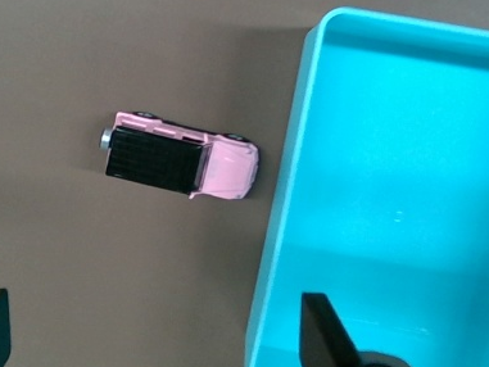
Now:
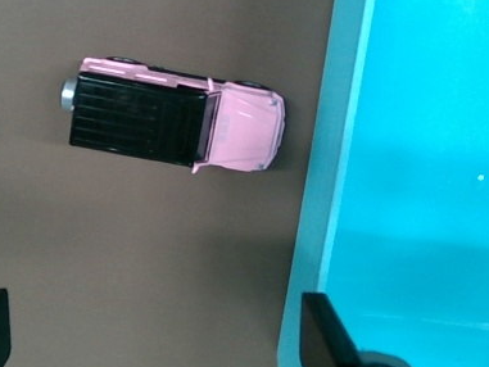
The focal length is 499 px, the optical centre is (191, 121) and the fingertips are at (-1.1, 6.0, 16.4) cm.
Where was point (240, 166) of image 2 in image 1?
[224, 195]
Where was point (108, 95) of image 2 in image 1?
[135, 143]
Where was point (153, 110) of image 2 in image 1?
[165, 155]
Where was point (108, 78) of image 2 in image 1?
[135, 131]
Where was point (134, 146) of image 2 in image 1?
[150, 179]
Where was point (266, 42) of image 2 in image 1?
[247, 107]
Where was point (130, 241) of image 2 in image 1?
[140, 245]
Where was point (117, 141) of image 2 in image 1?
[139, 175]
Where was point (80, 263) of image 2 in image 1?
[100, 259]
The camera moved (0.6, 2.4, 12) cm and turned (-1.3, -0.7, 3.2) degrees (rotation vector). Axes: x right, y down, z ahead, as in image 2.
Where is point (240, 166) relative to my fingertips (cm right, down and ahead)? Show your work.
In image 1: (224, 195)
Lens distortion: small, but the parallax is too slight for a reliable depth
Depth ≈ 29.3 cm
Right of the camera = (x - centre x) · depth / focal length = (240 - 191) · 29.3 / 499 = 2.9 cm
Down from the camera = (y - centre y) · depth / focal length = (166 - 121) · 29.3 / 499 = 2.6 cm
Offset = (right, down, depth) - fingertips = (2.9, 2.6, 29.3) - (-1.1, 6.0, 16.4) = (4.0, -3.4, 12.9) cm
If I closed now, would that point be between the fingertips? no
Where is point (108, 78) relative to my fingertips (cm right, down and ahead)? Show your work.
In image 1: (135, 131)
Lens distortion: small
With the camera's turn undone = (135, 131) rotated by (1.3, 0.7, -3.2) degrees = (142, 123)
Disparity in y = 123 - 78 = 45 px
Pixels from centre = 123 - 121 = 2 px
Depth = (focal length · move down - pixels from centre · move ahead) / disparity = (499 · 2.4 - 2 · 12) / 45 = (1197.6 - 24) / 45 = 1173.6 / 45 = 26.1 cm
Right of the camera = (x - centre x) · depth / focal length = (108 - 191) · 26.1 / 499 = -4.3 cm
Down from the camera = (y - centre y) · depth / focal length = (78 - 121) · 26.1 / 499 = -2.2 cm
Offset = (right, down, depth) - fingertips = (-4.3, -2.2, 26.1) - (-1.1, 6.0, 16.4) = (-3.2, -8.2, 9.7) cm
If I closed now, would that point be between the fingertips? no
